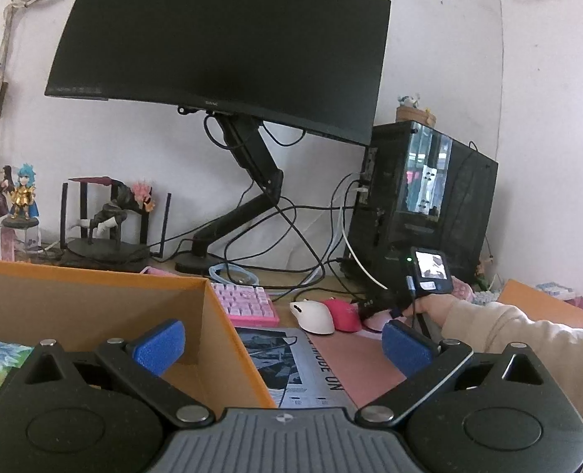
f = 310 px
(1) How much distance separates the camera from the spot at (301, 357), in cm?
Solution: about 41.0 centimetres
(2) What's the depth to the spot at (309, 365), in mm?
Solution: about 393 millimetres
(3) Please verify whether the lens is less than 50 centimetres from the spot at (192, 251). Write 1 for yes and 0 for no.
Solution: 0
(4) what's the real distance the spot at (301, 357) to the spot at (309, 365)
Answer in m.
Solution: about 0.021 metres
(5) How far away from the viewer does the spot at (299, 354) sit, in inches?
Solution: about 16.5 inches
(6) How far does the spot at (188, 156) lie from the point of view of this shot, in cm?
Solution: about 68.6 centimetres
